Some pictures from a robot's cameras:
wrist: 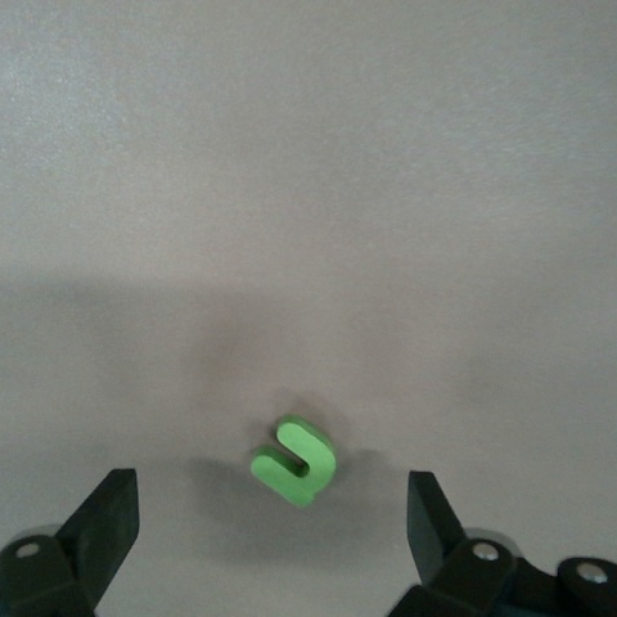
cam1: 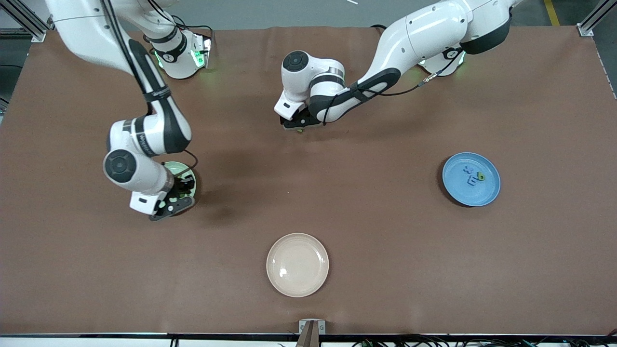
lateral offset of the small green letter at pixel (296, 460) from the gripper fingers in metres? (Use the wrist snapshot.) right by 0.008
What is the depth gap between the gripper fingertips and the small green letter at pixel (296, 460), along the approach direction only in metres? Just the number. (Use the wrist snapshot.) 0.005
